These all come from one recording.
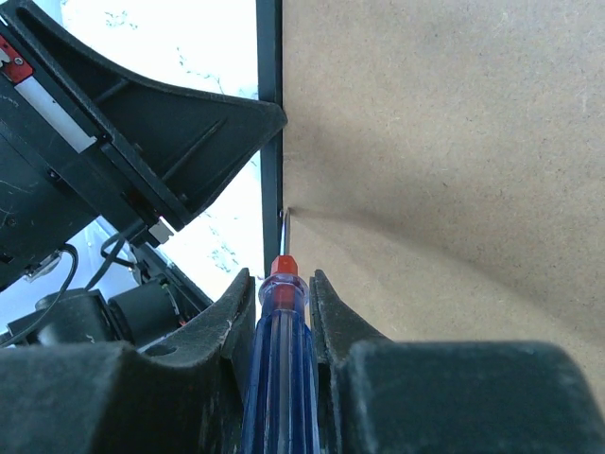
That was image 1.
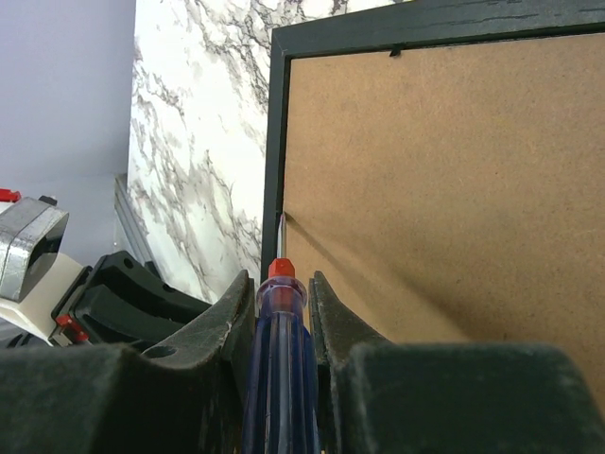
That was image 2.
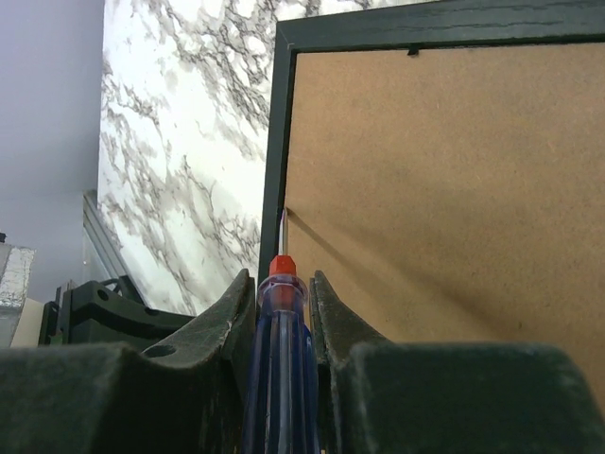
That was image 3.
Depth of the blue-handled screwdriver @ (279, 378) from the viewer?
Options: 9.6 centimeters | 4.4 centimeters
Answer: 9.6 centimeters
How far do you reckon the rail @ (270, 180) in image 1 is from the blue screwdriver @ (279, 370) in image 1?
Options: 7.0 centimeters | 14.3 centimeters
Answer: 14.3 centimeters
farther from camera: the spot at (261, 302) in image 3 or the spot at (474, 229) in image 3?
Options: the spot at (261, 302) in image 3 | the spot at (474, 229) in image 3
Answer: the spot at (474, 229) in image 3
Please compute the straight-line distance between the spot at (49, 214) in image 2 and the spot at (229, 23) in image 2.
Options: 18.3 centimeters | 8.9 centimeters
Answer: 18.3 centimeters
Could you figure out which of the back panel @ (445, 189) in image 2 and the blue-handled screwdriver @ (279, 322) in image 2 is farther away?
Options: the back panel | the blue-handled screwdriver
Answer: the back panel
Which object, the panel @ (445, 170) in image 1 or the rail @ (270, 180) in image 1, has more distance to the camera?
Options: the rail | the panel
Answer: the rail
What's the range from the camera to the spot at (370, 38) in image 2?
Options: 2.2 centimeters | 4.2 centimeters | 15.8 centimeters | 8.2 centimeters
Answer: 15.8 centimeters
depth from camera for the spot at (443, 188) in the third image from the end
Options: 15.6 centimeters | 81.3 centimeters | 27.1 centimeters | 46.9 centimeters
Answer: 15.6 centimeters
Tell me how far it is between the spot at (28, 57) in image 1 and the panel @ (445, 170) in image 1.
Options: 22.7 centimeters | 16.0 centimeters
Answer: 16.0 centimeters
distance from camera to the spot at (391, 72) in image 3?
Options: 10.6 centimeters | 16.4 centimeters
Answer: 16.4 centimeters
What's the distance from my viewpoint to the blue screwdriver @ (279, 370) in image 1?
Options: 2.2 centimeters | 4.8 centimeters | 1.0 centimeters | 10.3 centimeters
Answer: 10.3 centimeters
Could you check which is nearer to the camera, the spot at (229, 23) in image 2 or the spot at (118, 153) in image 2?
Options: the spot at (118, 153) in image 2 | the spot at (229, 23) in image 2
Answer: the spot at (229, 23) in image 2
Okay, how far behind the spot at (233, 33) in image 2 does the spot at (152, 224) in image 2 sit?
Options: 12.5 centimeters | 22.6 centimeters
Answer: 22.6 centimeters
